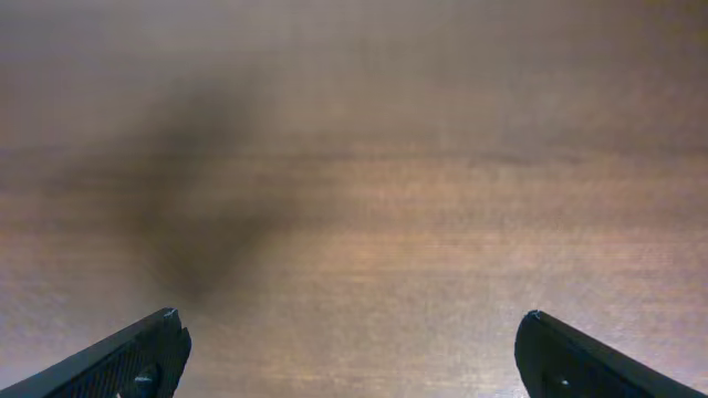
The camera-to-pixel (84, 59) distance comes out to 17 inches.
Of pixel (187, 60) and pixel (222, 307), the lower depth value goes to pixel (222, 307).
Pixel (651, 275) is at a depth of 11 inches.
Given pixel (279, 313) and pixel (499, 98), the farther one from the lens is pixel (499, 98).
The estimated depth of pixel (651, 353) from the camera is 10 inches.
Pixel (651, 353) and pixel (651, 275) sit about 2 inches from each other.
